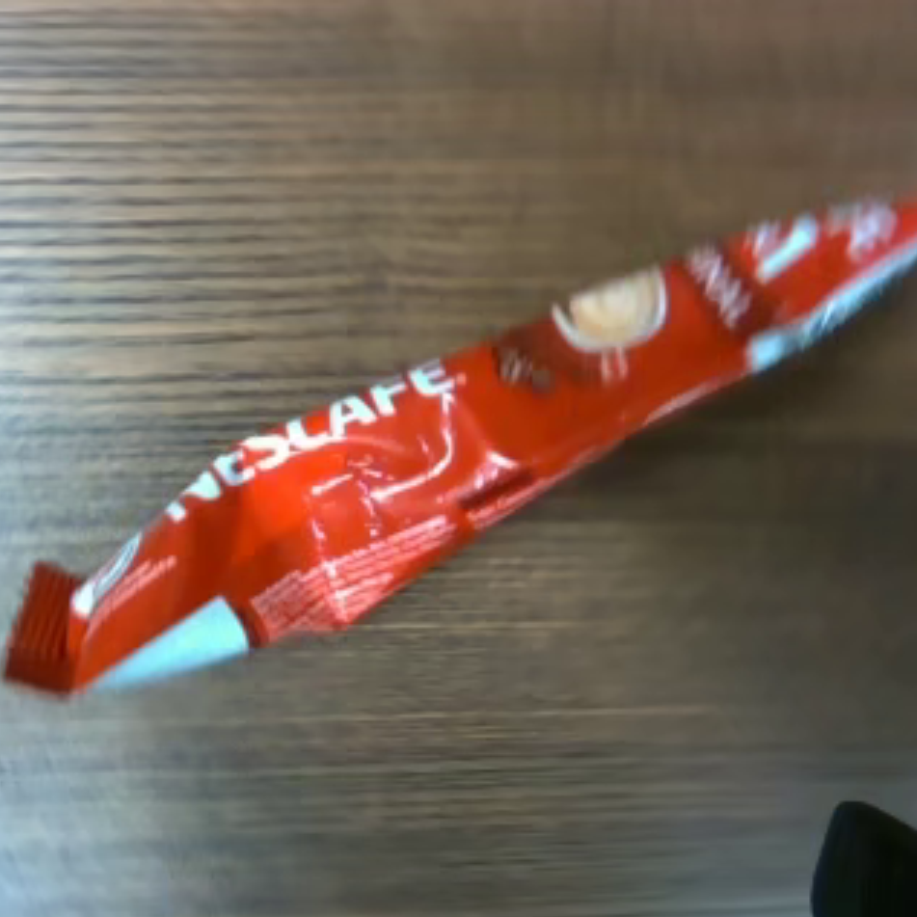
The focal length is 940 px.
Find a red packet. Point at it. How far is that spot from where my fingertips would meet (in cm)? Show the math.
Where the fingertips would meet: pixel (339, 854), depth ~ 9.5 cm
Red packet: pixel (351, 493), depth ~ 13.7 cm
Forward = object depth - fingertip depth = 13.7 - 9.5 = 4.2 cm
Right of the fingertips ~ 0.1 cm
Down from the fingertips ~ -3.8 cm
Distance = sqrt(forward**2 + right**2 + down**2) = sqrt(4.2**2 + 0.1**2 + (-3.8)**2) = 5.7 cm
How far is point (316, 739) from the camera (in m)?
0.153
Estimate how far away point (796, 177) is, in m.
0.146
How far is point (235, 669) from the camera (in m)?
0.151
